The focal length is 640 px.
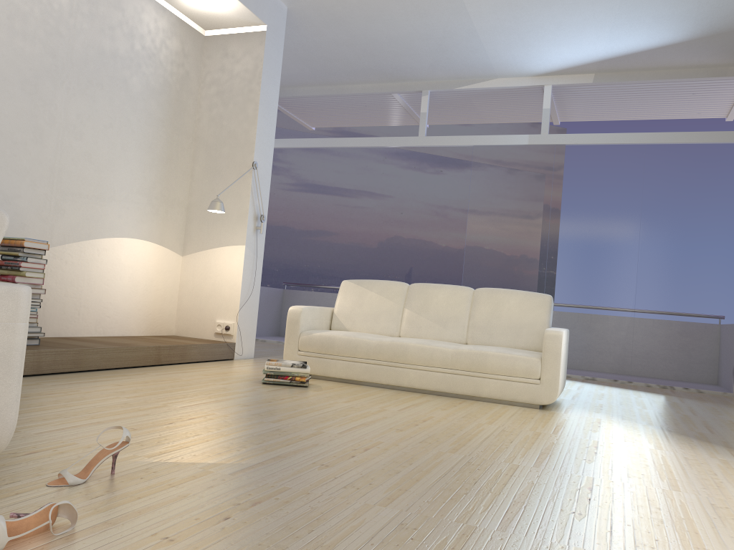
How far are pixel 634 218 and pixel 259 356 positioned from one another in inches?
176

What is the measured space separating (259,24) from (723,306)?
5.66 meters

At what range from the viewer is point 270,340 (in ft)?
28.7

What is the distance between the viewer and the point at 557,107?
853cm

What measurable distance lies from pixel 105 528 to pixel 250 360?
4.52 m

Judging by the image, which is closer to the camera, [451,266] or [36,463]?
[36,463]

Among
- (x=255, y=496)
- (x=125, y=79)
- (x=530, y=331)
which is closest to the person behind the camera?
(x=255, y=496)

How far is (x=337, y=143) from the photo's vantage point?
8.64m

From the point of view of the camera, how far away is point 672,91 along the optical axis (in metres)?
7.60

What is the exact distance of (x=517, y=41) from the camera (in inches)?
269

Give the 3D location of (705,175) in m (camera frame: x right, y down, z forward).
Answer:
(3.74, -1.10, 7.01)

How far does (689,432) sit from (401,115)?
665cm

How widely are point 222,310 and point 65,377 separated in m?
2.15

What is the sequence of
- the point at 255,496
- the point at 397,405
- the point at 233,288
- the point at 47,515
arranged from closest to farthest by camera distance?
the point at 47,515, the point at 255,496, the point at 397,405, the point at 233,288

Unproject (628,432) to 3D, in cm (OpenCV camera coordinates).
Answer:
(154, 93, 375)

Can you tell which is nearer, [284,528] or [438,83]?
[284,528]

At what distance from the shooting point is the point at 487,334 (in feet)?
16.8

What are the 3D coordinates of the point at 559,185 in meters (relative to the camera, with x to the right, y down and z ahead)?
(2.29, -1.06, 7.57)

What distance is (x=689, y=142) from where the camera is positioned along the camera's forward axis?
708cm

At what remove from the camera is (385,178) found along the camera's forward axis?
13319 mm

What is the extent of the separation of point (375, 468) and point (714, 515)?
3.88ft

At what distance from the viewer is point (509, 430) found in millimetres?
3493

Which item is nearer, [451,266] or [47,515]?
[47,515]
